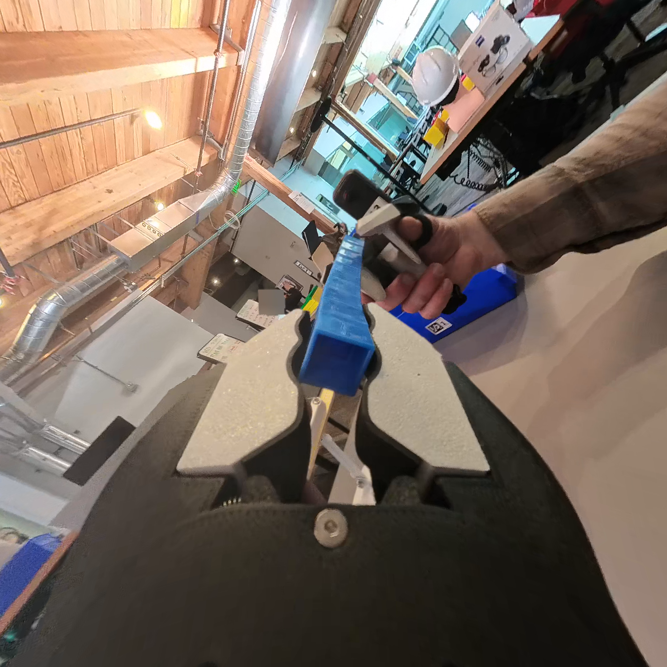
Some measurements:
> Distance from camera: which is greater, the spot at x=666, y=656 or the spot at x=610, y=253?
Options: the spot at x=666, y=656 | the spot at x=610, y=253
the spot at x=610, y=253
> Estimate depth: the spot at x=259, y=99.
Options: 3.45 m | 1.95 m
3.45 m
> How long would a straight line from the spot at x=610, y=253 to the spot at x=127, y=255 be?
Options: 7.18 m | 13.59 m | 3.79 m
3.79 m
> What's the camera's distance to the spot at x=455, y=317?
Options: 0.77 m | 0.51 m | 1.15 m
0.51 m
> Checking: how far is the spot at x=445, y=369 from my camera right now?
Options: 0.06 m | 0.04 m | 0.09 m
0.09 m
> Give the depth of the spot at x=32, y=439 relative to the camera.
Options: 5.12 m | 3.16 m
3.16 m
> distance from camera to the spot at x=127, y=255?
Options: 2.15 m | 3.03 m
3.03 m
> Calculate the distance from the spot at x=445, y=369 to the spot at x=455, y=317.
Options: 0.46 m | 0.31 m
0.46 m
